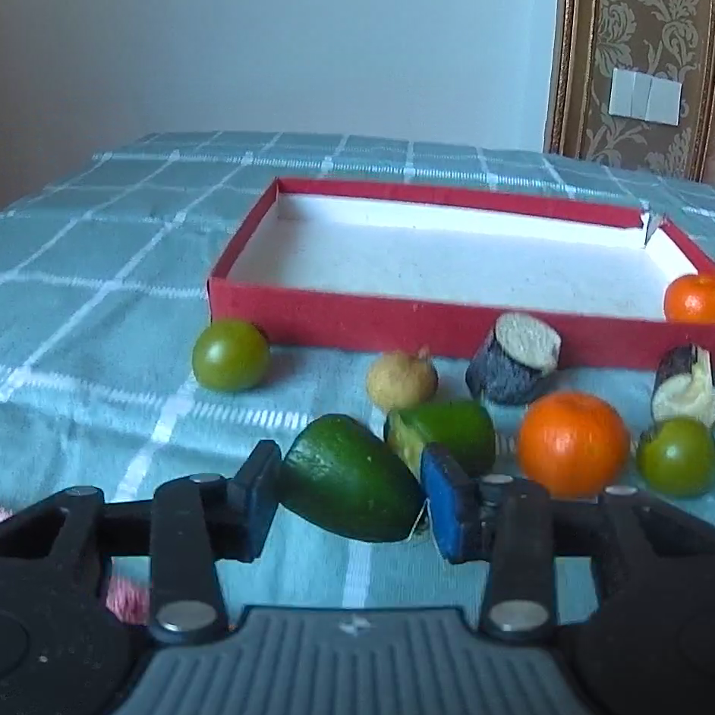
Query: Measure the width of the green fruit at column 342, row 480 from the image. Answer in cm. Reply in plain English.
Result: Just about 3.7 cm.
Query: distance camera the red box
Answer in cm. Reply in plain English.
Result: 36.9 cm or so.
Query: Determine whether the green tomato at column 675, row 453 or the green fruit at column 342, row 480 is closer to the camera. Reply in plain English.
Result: The green fruit is nearer the lens.
